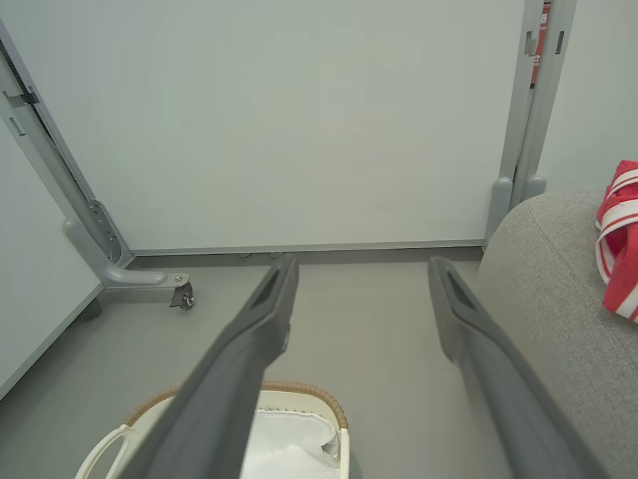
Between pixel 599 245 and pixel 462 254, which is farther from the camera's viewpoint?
pixel 462 254

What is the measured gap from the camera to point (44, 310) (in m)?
0.685

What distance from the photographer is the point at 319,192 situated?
29.10 inches

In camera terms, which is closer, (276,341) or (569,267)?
(276,341)

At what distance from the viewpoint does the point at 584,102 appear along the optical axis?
0.543m

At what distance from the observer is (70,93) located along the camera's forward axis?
70.0 cm

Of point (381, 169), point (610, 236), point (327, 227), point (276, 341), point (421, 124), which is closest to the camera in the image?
point (276, 341)

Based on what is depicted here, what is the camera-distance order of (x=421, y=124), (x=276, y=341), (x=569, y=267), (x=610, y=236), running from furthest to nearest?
(x=421, y=124)
(x=569, y=267)
(x=610, y=236)
(x=276, y=341)

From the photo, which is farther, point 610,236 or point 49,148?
point 49,148

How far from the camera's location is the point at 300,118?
65.5 cm

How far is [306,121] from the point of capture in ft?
2.151

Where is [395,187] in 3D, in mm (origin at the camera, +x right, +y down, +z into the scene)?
(167, -112, 703)

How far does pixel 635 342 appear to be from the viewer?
0.218 meters

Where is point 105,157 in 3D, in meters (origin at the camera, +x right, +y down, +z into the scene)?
(-0.482, -0.186, 0.776)

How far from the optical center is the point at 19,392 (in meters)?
0.699

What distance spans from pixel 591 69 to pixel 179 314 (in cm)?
98.4

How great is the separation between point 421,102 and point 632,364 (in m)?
0.522

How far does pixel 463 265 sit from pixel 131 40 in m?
0.839

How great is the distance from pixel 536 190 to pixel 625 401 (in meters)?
0.542

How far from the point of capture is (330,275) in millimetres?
833

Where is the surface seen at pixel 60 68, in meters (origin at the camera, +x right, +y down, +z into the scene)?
(-0.513, -0.340, 0.672)

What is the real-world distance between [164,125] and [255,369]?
2.463ft

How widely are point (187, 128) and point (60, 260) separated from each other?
1.260 feet
